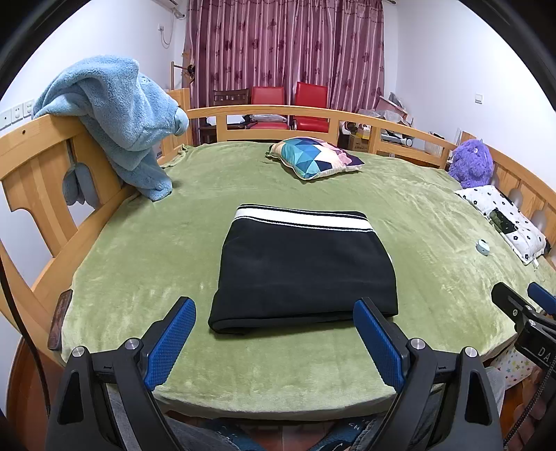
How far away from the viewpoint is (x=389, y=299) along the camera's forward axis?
32.4 cm

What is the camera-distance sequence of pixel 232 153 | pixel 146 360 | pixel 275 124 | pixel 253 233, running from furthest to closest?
pixel 275 124
pixel 232 153
pixel 253 233
pixel 146 360

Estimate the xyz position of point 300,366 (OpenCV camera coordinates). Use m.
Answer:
(0.037, 0.180, 0.271)

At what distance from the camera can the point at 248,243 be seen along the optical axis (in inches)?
15.91

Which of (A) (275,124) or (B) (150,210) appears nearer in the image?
(B) (150,210)

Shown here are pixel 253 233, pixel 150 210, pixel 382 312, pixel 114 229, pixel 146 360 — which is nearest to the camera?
pixel 146 360

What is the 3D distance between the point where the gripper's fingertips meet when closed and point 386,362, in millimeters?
78

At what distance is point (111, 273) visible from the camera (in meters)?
0.370

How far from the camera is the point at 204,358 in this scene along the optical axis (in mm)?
268

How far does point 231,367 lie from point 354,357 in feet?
0.605

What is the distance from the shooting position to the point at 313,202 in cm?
65.1

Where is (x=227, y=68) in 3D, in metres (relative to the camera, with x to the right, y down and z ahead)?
(-0.532, -1.939, 1.779)

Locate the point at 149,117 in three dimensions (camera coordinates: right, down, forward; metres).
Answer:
(-0.349, -0.348, 0.448)

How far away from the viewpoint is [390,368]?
0.067 m

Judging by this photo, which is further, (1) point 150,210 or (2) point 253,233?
(1) point 150,210

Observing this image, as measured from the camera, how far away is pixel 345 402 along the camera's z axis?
0.228 m

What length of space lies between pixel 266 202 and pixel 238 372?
488mm

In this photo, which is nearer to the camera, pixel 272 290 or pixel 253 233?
pixel 272 290

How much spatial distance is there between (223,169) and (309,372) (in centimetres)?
81.7

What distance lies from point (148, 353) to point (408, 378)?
0.321 feet

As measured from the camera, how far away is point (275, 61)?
5.737 feet

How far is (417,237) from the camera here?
53.4 centimetres

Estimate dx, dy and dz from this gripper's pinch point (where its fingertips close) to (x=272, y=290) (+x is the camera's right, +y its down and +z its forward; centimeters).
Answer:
(-0.3, 3.9, 18.4)

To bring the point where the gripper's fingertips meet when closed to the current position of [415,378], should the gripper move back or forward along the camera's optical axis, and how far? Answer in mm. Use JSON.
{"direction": "back", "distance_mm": 79}

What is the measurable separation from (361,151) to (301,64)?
48.95 inches

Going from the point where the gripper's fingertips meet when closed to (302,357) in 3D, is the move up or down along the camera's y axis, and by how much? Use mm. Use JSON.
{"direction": "down", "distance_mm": 136}

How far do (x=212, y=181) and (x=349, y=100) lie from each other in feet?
7.442
